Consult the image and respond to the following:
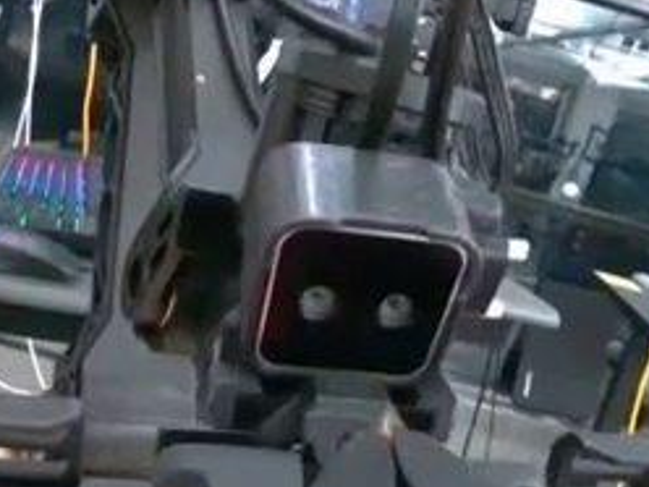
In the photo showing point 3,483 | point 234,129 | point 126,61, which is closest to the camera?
point 3,483

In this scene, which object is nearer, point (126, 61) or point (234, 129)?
point (234, 129)

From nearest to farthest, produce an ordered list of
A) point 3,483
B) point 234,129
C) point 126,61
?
point 3,483
point 234,129
point 126,61

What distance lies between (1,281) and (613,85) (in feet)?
10.488

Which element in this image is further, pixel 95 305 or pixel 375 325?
pixel 95 305

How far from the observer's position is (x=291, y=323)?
0.194 metres

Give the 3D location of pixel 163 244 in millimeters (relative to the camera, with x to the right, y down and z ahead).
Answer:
(-57, 1, 298)

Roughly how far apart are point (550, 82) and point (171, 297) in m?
3.480

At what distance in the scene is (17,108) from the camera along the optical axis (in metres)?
3.418

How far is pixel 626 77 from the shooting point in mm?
3543

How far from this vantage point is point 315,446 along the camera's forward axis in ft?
0.626

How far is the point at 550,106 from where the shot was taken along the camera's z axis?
3578 mm

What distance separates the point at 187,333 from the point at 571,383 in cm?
330.7

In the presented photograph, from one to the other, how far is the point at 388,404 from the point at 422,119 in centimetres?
7.9

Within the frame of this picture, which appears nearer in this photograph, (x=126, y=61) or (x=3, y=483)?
(x=3, y=483)

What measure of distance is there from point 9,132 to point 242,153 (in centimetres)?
333.8

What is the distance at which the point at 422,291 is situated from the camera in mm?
192

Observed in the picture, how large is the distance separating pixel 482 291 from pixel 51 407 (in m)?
0.100

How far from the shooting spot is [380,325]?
0.645 ft

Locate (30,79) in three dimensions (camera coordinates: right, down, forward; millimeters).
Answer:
(-1161, -638, 3389)

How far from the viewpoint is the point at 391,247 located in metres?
0.184

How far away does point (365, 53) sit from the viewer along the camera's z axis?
0.817 feet

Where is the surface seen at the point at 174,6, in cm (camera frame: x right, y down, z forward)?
(-7.5, -11.6, 42.9)
